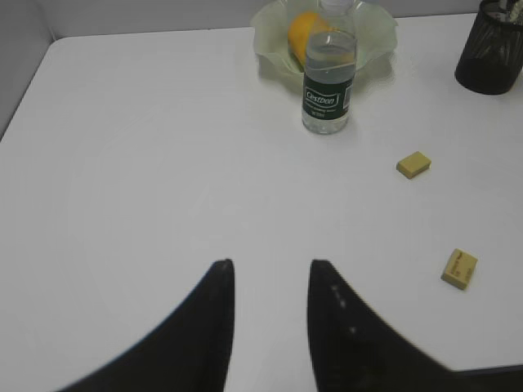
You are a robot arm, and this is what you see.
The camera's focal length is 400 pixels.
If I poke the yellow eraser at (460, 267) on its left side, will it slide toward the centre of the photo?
No

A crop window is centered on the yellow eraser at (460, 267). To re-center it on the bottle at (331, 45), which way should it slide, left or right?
Left

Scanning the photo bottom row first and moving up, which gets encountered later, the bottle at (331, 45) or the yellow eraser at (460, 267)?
The bottle

